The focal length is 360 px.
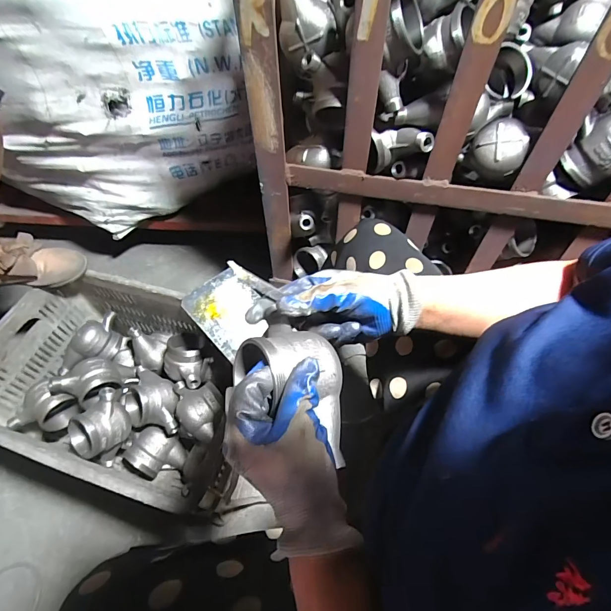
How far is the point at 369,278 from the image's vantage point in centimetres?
35.7

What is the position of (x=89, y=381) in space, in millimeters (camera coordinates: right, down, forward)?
(-403, 141, 670)

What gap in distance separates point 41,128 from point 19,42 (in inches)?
6.14

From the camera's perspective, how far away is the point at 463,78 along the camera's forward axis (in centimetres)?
44.3

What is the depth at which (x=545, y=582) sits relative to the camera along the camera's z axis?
14.1 centimetres

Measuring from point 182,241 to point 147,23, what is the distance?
1.834 ft

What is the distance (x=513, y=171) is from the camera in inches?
20.67

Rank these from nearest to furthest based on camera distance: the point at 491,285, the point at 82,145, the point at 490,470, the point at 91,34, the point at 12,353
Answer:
the point at 490,470, the point at 491,285, the point at 91,34, the point at 12,353, the point at 82,145

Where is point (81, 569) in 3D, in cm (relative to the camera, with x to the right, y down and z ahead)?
(-41.6, 49.0, 66.5)

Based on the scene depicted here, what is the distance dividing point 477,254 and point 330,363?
0.47 metres

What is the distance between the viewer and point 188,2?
0.63 meters

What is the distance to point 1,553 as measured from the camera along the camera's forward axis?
0.67 metres

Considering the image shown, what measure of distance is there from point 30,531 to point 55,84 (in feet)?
2.74

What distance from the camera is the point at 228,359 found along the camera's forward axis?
1.969ft

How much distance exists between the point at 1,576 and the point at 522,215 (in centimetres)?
109.9

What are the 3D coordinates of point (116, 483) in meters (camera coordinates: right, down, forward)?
(-0.260, 0.246, 0.495)

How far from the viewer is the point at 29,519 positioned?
0.70 meters

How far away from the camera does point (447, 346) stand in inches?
17.43

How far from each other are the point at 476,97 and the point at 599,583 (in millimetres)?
504

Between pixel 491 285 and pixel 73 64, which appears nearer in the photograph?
pixel 491 285

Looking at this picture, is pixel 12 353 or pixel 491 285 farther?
pixel 12 353

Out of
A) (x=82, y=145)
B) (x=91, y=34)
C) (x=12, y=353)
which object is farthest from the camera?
(x=82, y=145)
